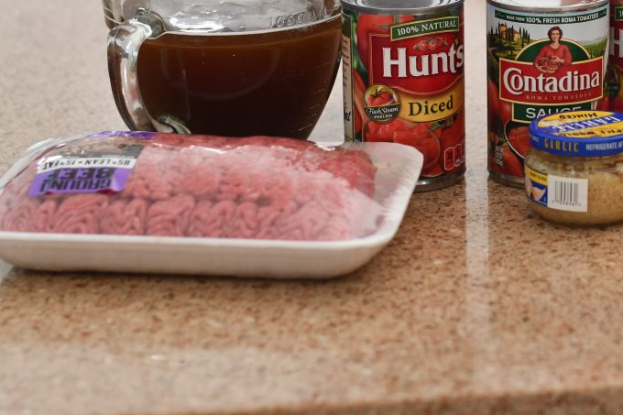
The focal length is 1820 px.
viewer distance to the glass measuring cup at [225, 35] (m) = 1.152
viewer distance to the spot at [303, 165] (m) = 1.086
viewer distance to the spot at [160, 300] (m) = 1.046
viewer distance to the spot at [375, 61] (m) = 1.131
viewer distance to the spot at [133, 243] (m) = 1.042
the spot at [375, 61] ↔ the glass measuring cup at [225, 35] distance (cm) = 10.0
